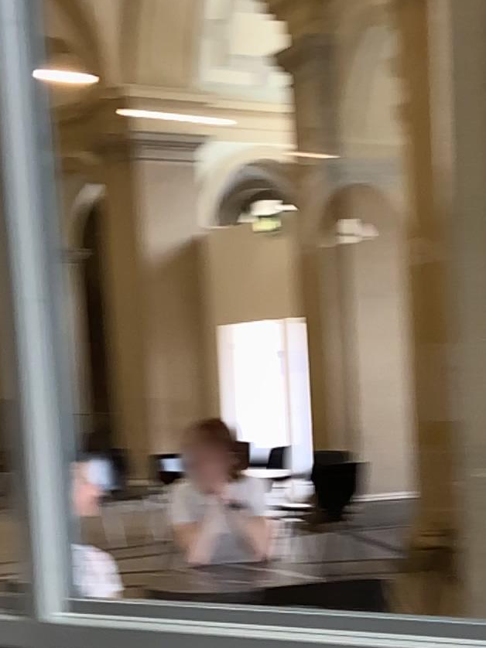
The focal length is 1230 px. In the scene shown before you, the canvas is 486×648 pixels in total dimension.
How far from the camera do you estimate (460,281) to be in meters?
1.88

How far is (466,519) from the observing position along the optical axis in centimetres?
187

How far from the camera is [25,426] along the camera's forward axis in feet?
4.92

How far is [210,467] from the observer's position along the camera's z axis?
493 centimetres

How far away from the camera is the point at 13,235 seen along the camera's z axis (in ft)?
4.94

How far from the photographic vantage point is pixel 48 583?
4.96 feet

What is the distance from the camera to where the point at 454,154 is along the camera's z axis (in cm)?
186

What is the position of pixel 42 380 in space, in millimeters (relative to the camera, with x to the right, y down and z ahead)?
(-238, 68, 1485)

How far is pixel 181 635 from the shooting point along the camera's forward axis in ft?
4.67

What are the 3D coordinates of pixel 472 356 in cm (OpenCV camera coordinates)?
(34, 5, 185)

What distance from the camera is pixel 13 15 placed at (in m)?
1.53
